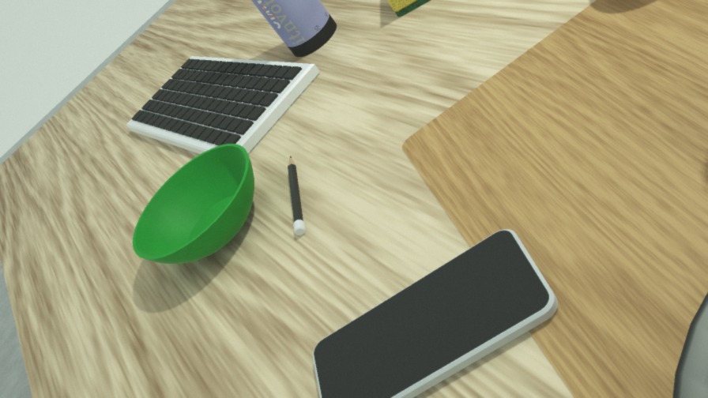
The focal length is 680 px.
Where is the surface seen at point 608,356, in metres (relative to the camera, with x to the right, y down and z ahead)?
(0.118, 0.073, 0.318)

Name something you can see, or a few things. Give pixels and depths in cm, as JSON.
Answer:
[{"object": "bowl", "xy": [197, 208], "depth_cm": 62.8}, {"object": "pencil", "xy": [295, 199], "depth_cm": 54.6}, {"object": "phone", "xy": [437, 324], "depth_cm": 37.7}, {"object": "keyboard", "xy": [222, 102], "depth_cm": 74.3}]

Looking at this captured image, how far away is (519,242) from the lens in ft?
1.258

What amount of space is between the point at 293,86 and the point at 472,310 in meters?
0.374

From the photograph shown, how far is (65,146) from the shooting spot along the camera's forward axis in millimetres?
1020

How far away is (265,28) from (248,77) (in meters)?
0.151

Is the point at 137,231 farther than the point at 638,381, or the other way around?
the point at 137,231

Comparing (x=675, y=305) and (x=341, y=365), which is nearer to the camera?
(x=675, y=305)

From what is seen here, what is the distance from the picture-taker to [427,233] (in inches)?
17.51

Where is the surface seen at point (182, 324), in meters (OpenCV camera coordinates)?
(-0.134, 0.098, 0.534)

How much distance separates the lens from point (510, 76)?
506 mm

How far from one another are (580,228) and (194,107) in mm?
523

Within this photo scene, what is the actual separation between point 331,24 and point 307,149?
0.198 metres

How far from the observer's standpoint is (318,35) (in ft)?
2.388

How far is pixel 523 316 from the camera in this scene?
34.9 cm

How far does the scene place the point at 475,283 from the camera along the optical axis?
1.251ft

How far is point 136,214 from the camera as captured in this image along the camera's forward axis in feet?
2.358

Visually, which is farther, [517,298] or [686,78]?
[686,78]
